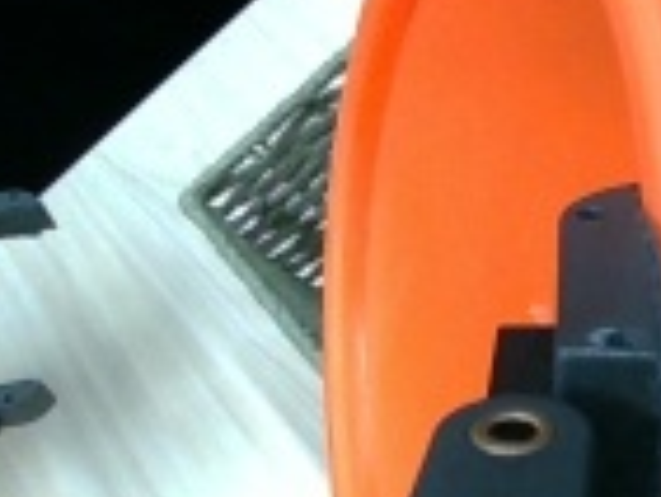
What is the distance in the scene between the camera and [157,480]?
49.5 centimetres

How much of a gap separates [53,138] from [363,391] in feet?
3.31

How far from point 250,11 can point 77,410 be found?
247 millimetres

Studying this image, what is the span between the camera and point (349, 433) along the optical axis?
26.5 centimetres

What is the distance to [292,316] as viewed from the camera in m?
0.34

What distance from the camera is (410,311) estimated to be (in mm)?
247

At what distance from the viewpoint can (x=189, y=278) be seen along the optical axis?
0.55 metres

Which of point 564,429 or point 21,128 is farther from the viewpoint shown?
point 21,128

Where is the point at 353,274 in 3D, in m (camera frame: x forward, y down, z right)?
(0.266, 0.006, 0.007)

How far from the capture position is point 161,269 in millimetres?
561

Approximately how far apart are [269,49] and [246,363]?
0.20 metres

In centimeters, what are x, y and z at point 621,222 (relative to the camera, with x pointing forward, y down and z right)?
(9.8, -0.2, 2.9)

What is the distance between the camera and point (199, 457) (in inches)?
19.23

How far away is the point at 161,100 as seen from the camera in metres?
0.63

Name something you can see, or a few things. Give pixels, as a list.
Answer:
- plate [508, 218]

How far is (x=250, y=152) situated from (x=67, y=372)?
0.22 meters

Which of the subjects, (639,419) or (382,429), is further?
(382,429)

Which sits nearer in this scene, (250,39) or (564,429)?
(564,429)
